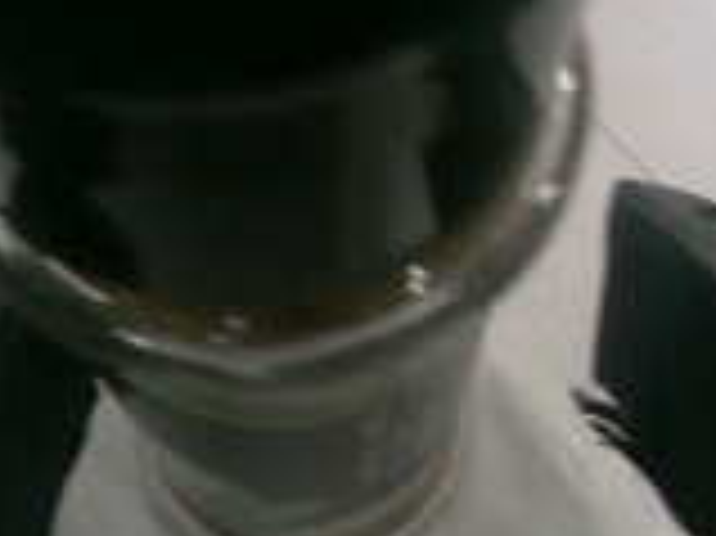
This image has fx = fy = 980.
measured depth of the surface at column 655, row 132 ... 15.2 centimeters
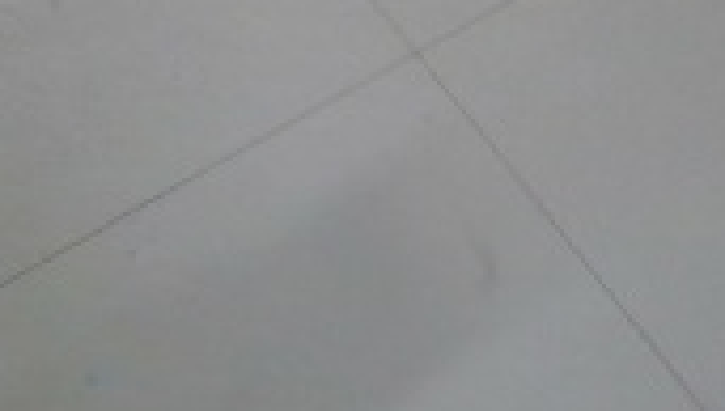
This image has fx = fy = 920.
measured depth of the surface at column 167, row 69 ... 19.3 centimeters
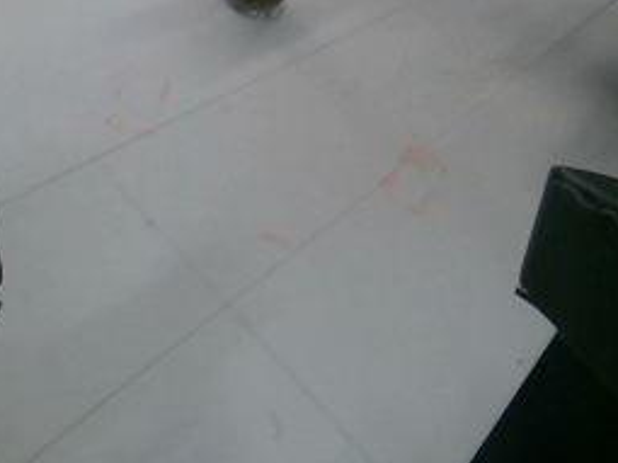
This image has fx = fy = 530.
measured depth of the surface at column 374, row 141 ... 30.2 centimeters
